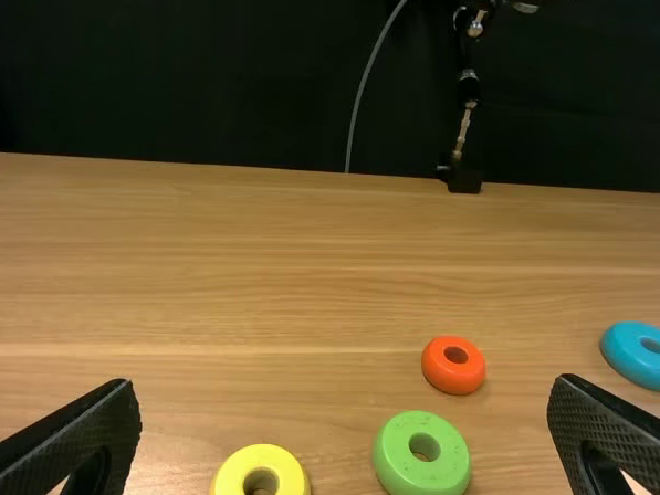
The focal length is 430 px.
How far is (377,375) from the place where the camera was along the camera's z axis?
297mm

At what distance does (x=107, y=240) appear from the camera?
0.407m

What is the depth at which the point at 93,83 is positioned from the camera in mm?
584

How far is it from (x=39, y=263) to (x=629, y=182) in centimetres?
91.7

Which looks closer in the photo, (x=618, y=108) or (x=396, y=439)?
(x=396, y=439)

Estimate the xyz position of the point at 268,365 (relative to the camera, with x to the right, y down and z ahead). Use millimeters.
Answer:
(-42, 80, 295)

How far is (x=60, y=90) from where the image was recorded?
58.3 cm

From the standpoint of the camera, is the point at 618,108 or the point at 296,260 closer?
the point at 296,260

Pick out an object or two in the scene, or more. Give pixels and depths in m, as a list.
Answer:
- dark curtain (200, 73): 0.593 m

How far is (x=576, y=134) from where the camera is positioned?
2.389ft

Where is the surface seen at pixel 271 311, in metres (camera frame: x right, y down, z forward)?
(-0.046, 0.050, 0.344)

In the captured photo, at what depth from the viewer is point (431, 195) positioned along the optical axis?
0.584 meters

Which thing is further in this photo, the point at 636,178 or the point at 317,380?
the point at 636,178

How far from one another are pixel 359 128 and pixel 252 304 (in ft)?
1.360

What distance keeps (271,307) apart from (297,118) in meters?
0.378

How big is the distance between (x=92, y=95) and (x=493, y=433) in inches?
24.67

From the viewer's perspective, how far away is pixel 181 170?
0.566 metres

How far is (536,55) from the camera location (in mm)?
656
